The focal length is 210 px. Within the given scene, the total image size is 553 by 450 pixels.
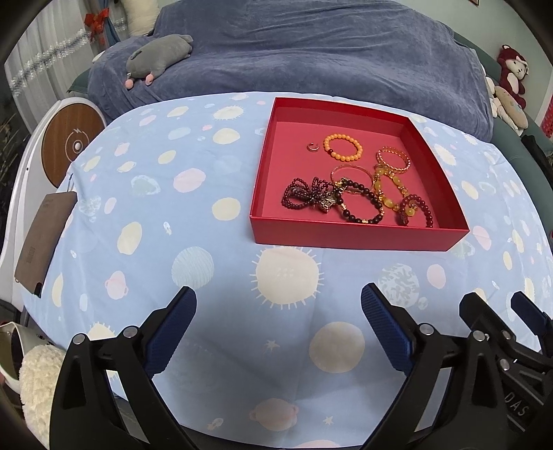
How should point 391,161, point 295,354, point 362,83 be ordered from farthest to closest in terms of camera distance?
point 362,83 → point 391,161 → point 295,354

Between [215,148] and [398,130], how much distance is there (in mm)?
324

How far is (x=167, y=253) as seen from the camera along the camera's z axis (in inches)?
8.32

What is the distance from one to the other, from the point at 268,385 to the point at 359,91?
0.958 m

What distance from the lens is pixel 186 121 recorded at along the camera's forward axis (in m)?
0.366

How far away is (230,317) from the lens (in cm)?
17.7

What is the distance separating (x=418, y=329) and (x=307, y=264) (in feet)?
0.471

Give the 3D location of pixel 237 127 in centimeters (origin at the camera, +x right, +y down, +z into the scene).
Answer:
(-6.8, -16.9, 33.9)

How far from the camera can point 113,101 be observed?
714mm

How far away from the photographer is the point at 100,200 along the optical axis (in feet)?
0.850

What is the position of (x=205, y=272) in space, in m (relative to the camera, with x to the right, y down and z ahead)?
(-0.071, 0.047, 0.201)

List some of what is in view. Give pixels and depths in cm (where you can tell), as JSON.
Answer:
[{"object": "orange bead bracelet", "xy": [343, 146]}, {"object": "small silver ring", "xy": [313, 146]}, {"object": "gold chain bangle", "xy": [394, 158]}, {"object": "shallow square red cardboard box", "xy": [356, 239], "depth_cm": 19.5}, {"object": "light blue planet-print cloth", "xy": [194, 215], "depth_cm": 23.9}]

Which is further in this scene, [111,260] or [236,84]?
[236,84]

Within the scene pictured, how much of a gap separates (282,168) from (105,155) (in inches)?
15.37

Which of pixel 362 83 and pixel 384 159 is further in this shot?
pixel 362 83

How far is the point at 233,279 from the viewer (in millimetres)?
198

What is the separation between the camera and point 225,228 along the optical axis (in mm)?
229

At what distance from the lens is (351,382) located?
0.141 meters
